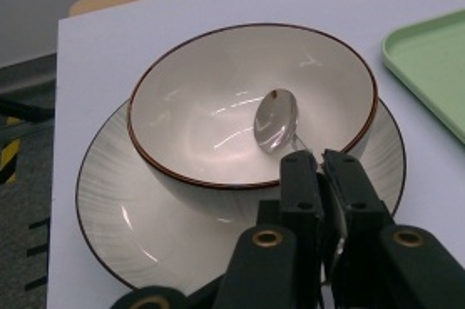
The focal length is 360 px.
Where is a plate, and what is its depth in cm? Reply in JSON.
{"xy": [159, 244], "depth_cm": 19.0}
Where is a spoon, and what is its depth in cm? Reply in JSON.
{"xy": [278, 111], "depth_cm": 20.7}
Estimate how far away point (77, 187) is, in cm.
19.5
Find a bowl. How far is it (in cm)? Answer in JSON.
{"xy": [201, 89], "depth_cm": 20.6}
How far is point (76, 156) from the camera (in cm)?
25.2
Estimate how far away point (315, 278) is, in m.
0.08
